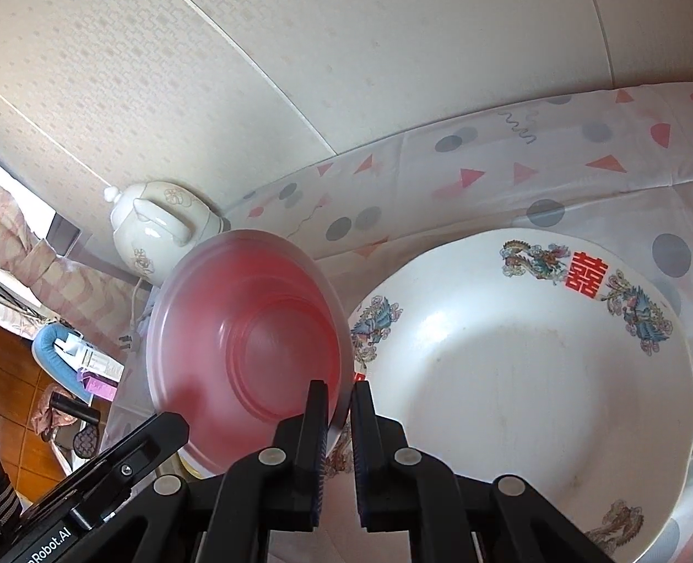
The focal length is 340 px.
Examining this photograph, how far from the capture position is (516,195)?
242mm

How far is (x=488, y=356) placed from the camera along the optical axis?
17.5cm

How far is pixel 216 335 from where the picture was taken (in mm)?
176

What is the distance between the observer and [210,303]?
0.170 metres

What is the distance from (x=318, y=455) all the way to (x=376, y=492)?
18 millimetres

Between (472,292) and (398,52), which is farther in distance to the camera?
(398,52)

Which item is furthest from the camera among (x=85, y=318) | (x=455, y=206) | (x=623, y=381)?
(x=85, y=318)

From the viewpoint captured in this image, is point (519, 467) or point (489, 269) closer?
point (519, 467)

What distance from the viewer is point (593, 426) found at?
0.126 m

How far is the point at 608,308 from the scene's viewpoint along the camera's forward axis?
0.132 meters

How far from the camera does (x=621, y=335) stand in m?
0.124

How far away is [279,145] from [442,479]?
0.458 metres

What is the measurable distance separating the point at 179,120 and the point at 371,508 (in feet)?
1.664

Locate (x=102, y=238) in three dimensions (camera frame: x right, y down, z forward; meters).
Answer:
(-0.594, -0.115, 0.667)

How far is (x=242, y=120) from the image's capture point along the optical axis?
0.407 m

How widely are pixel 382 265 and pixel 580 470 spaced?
0.696ft

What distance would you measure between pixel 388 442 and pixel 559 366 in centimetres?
12.2

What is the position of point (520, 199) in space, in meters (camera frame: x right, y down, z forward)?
(0.137, -0.066, 0.237)

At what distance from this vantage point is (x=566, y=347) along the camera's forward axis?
0.151m

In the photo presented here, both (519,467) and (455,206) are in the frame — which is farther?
(455,206)

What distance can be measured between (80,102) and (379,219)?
507 millimetres

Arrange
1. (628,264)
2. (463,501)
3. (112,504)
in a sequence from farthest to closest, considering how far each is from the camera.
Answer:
(628,264)
(112,504)
(463,501)

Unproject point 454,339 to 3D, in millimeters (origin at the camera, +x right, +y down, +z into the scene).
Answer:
(63, 33, 188)
